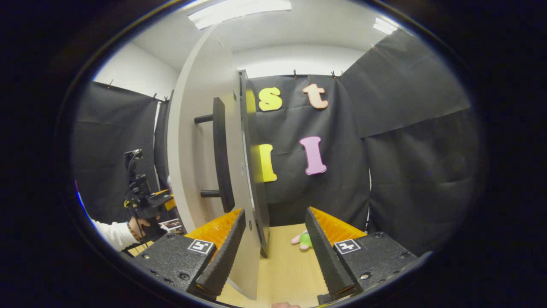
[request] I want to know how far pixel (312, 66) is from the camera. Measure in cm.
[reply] 110.7
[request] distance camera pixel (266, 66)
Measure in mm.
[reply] 1181
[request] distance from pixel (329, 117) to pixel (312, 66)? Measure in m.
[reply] 0.709
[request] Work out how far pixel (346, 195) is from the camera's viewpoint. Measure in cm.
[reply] 100.3
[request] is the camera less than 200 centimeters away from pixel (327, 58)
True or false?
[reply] True
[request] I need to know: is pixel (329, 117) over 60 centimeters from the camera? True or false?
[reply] True
